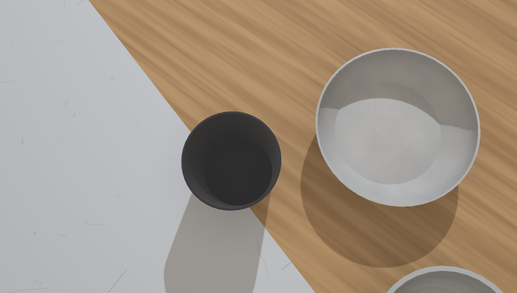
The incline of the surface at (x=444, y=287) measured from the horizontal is 39°.
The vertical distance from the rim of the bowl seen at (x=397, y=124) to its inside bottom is 22 mm.
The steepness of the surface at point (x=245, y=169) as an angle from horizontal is 0°.
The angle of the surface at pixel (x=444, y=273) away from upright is 24°.
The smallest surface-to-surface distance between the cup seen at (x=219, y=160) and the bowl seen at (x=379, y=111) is 27 mm.
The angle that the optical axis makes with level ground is 79°.
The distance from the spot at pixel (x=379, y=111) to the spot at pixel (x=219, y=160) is 118 mm.
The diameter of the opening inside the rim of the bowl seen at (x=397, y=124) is 102 mm.
